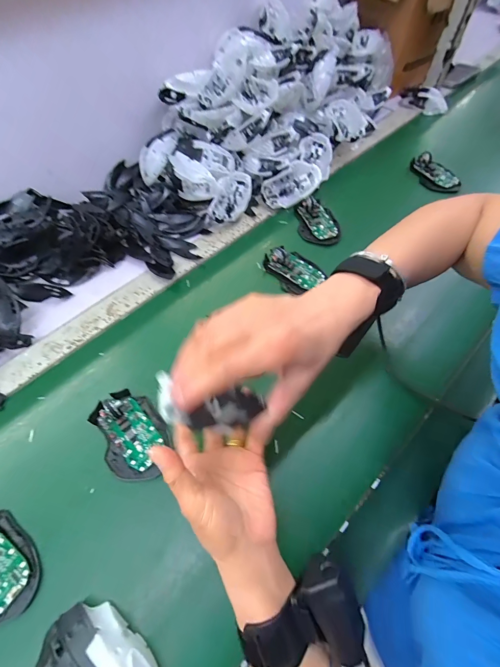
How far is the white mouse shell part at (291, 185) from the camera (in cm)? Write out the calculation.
Edges: (265, 203), (318, 167)
Actual size ≈ 12.4 cm
Size in the image = sqrt((318 - 265)^2 + (203 - 167)^2) = 64 px
Focal length ≈ 320 px
Depth = focal length * actual size / size in the image = 320 * 12.4 / 64 = 62.0 cm
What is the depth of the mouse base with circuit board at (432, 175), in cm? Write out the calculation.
Edges: (413, 157), (456, 193)
Actual size ≈ 11.3 cm
Size in the image = sqrt((456 - 413)^2 + (193 - 157)^2) = 56 px
Depth = focal length * actual size / size in the image = 320 * 11.3 / 56 = 64.6 cm
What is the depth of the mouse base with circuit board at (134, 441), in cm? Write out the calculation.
Edges: (114, 392), (151, 479)
Actual size ≈ 11.4 cm
Size in the image = sqrt((151 - 114)^2 + (479 - 392)^2) = 95 px
Depth = focal length * actual size / size in the image = 320 * 11.4 / 95 = 38.4 cm
